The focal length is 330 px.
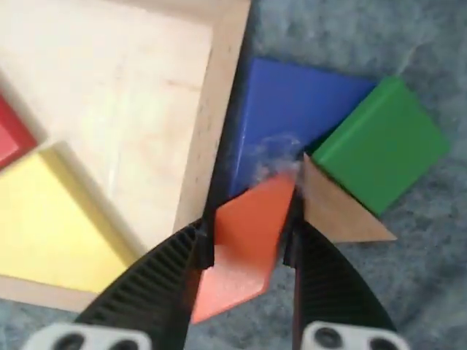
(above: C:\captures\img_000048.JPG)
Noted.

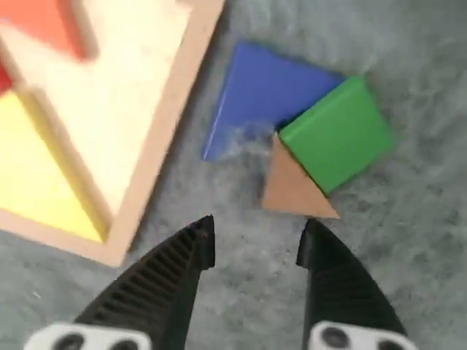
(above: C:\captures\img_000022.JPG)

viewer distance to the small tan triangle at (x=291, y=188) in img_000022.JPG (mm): 138
